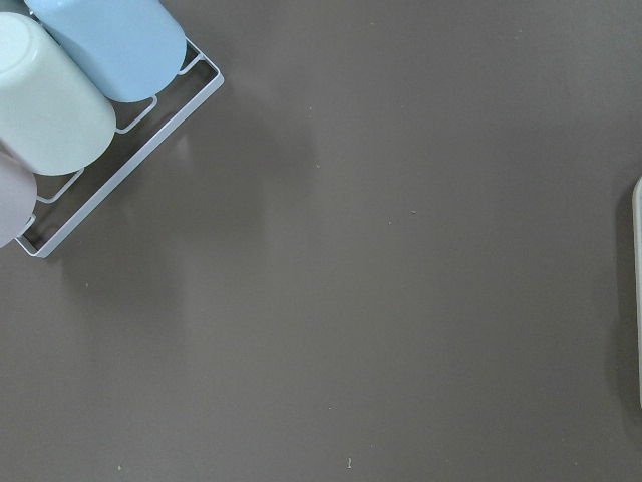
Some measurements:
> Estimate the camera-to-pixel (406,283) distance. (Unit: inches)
15.1 in
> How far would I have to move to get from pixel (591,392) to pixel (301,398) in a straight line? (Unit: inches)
8.9 in
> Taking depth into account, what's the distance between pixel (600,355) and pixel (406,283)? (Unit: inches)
6.3 in
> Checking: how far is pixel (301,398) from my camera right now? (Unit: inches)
14.8 in
